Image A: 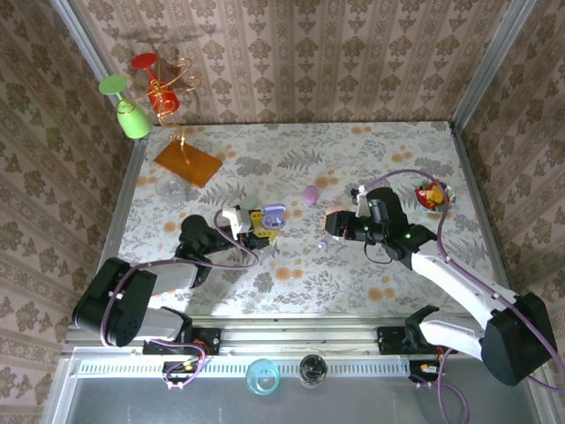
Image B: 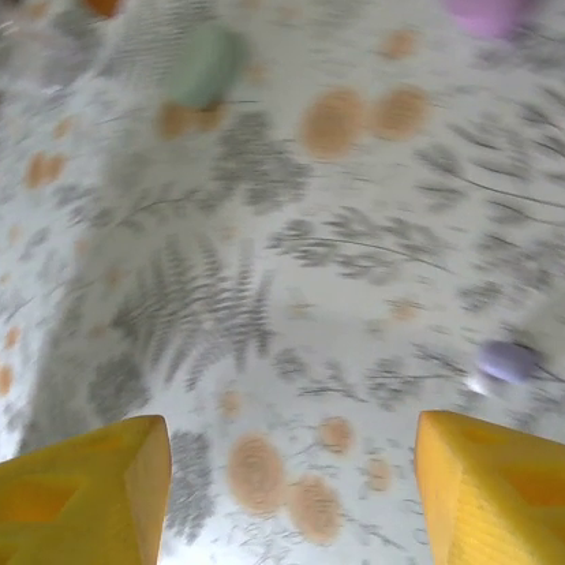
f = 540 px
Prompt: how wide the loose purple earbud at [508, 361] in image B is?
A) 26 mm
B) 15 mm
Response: B)

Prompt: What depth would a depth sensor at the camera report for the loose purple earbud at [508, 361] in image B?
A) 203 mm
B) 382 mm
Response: A)

